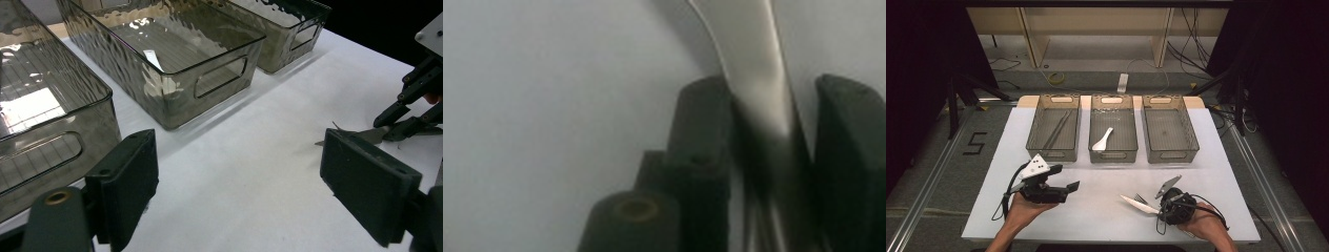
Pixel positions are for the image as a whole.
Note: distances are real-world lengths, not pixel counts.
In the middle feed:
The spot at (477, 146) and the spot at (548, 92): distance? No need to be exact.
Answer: 19 millimeters
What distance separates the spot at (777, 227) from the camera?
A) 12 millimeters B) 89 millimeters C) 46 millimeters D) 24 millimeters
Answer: B) 89 millimeters
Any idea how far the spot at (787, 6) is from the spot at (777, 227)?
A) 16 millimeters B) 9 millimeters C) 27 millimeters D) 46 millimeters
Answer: D) 46 millimeters
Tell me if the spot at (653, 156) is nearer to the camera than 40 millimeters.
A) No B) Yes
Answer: A) No
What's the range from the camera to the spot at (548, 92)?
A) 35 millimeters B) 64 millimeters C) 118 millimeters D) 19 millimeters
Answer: C) 118 millimeters
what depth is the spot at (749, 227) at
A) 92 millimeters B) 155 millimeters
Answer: A) 92 millimeters
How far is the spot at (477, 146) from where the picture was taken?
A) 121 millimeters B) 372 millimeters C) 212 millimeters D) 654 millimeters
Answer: A) 121 millimeters
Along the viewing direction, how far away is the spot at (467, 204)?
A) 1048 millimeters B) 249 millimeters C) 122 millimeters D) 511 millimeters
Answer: C) 122 millimeters
